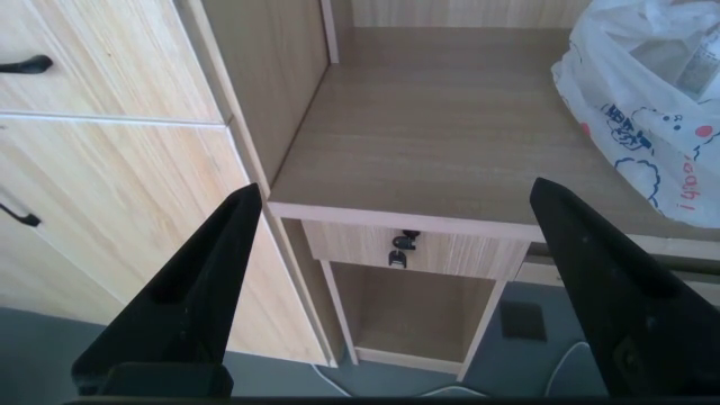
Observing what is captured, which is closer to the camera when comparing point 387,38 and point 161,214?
point 161,214

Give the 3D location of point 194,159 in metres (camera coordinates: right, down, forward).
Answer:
(-0.185, -0.059, 0.410)

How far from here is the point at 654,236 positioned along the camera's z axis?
0.383 meters

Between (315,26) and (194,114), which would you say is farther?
(315,26)

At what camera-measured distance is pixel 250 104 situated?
1.271ft

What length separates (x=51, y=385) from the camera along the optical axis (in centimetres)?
94.2

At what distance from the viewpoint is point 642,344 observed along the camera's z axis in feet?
0.264

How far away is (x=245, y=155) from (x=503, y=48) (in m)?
0.476

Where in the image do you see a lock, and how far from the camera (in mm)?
[399, 245], 457 mm

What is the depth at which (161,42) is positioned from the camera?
305 millimetres

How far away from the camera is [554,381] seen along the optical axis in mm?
925

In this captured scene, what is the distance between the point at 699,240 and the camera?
379 mm

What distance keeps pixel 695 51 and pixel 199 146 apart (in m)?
0.498

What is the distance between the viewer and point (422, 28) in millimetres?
684

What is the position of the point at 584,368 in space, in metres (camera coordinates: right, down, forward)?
(0.564, 0.392, 0.936)

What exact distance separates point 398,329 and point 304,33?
2.251ft

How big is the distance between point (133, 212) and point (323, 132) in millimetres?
285

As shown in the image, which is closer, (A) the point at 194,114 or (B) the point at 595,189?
(A) the point at 194,114
